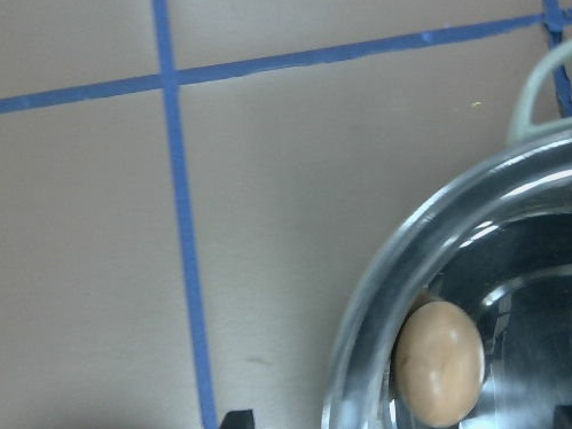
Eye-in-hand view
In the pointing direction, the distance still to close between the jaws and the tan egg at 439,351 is 10 cm.
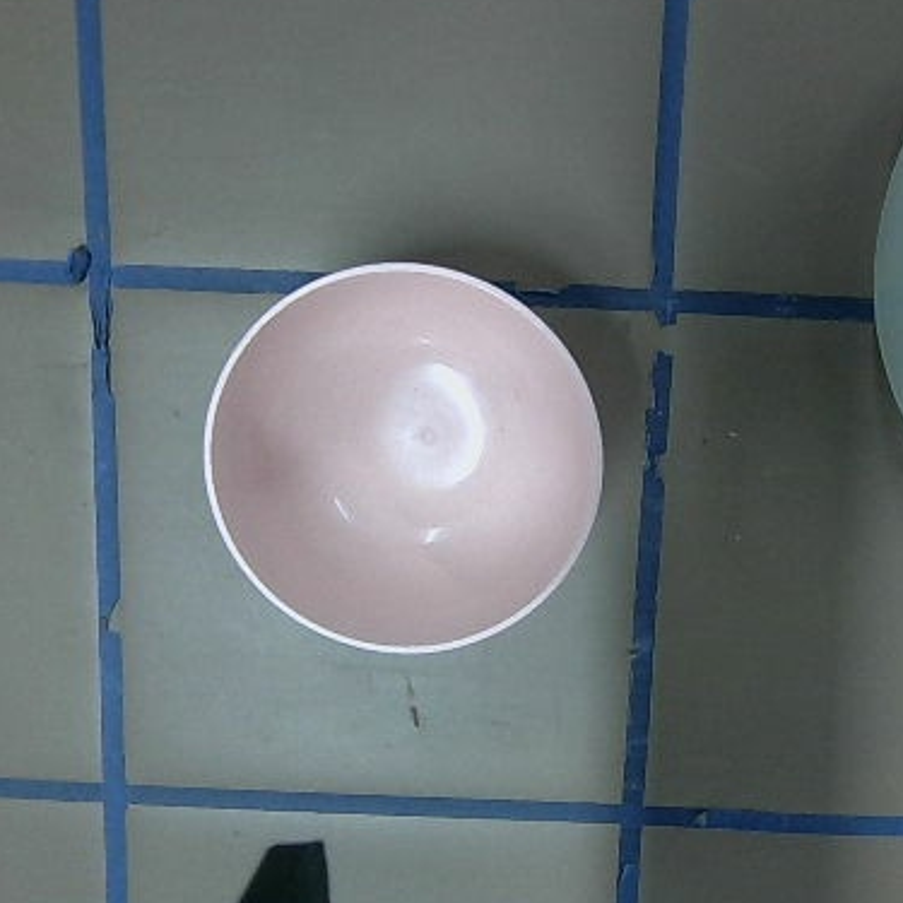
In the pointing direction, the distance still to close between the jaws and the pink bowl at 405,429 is 32 cm.
